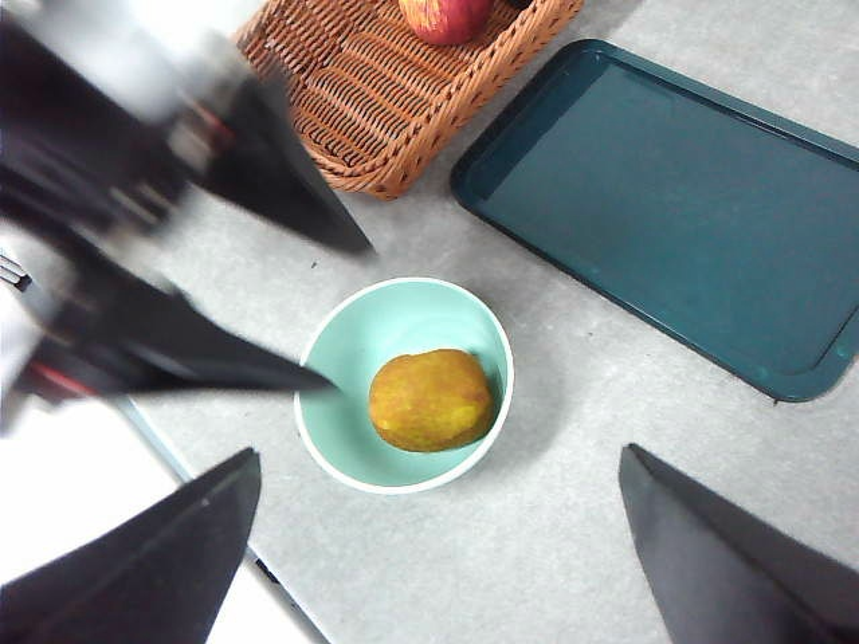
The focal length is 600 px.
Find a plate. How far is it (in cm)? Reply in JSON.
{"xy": [671, 201], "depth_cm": 38.4}
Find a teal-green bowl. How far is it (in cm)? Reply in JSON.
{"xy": [352, 337], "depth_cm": 36.1}
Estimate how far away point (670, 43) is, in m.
0.438
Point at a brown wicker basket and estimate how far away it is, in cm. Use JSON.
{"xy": [364, 94], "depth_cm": 47.4}
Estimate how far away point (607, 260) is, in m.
0.377
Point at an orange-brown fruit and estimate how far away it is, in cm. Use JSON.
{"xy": [430, 397], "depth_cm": 32.0}
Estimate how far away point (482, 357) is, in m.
0.361
